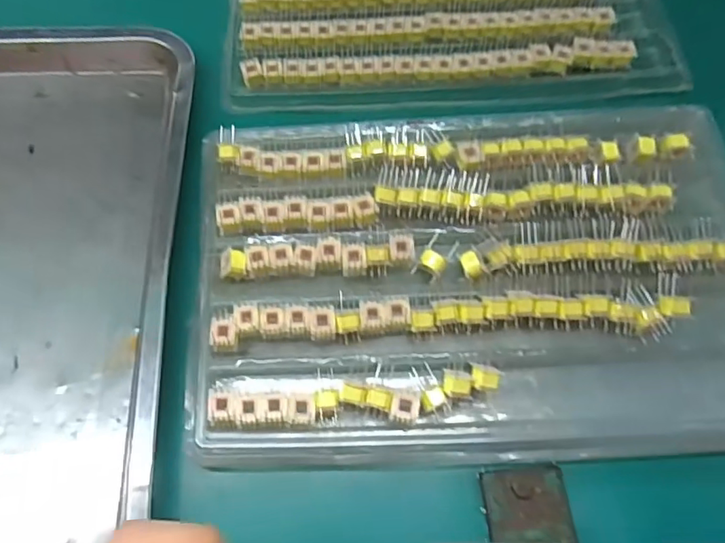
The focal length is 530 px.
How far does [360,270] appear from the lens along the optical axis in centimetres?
30.9

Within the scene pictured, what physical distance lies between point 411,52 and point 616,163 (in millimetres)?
151

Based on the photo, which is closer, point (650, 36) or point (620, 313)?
point (620, 313)

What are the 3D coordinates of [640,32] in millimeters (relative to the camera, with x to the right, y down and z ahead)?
(203, -178, 427)

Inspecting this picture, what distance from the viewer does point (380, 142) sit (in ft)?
1.114

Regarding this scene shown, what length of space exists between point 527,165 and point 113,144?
0.907 feet

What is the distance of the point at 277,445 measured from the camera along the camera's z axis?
0.268 m

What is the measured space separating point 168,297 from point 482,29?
295 mm

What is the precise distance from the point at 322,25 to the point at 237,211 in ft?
0.547

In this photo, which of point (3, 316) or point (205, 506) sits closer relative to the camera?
point (205, 506)

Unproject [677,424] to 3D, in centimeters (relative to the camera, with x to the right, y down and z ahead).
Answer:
(16.5, 8.2, 30.6)

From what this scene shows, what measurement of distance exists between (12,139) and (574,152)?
0.375 meters

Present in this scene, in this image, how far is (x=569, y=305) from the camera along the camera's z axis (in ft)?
0.989

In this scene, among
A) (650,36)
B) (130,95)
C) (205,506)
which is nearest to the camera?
(205,506)

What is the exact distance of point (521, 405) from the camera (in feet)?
0.992

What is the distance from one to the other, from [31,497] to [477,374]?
23.7 cm

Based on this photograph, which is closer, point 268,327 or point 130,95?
point 268,327

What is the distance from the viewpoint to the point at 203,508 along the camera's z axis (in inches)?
10.69

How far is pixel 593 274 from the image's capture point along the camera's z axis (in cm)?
31.6

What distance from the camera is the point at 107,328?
0.982 ft

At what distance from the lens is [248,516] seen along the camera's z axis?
10.75 inches

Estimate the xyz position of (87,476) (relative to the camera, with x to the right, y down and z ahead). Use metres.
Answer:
(-0.142, 0.106, 0.259)

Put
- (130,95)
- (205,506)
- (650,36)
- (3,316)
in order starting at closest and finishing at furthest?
(205,506) < (3,316) < (130,95) < (650,36)
